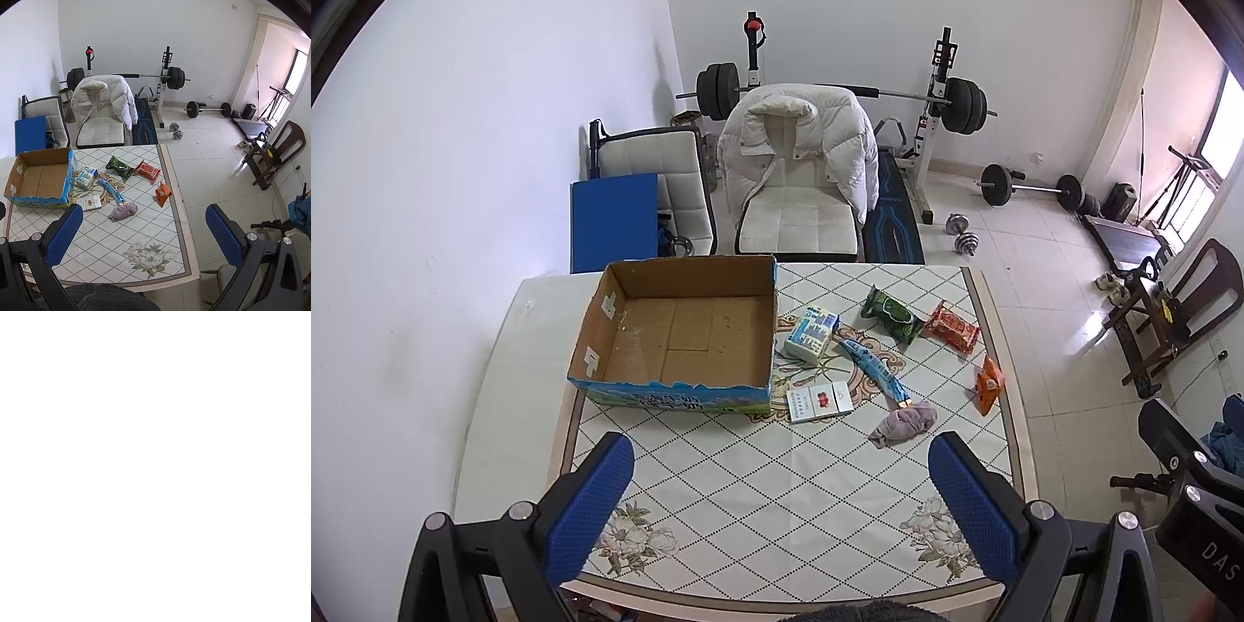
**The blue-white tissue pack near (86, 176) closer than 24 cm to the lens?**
No

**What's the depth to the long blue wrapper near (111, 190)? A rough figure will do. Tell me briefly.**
Close to 59 cm.

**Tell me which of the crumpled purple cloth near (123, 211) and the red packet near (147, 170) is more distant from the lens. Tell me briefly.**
That would be the red packet.

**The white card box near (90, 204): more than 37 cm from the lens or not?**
Yes

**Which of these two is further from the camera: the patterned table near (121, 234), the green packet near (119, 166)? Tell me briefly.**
The green packet is more distant.

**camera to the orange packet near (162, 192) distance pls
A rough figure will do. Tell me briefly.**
Roughly 59 cm.

